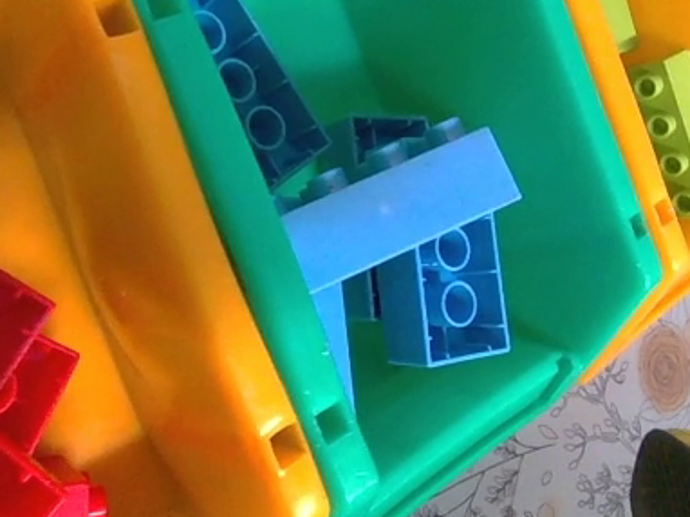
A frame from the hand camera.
### Sweeping a ruler's edge bottom-to-top across the picture, which object does it meet first, the blue bricks at [452, 290] or the lime green bricks at [683, 127]?
the blue bricks

### If I drag the lime green bricks at [683, 127] straight toward the blue bricks at [452, 290], which way does it move in the image, right or left?
left

### Which side of the blue bricks at [452, 290] needs a block so the lime green bricks at [683, 127] can't slide sideways into it, right or left, from the camera's view?
right

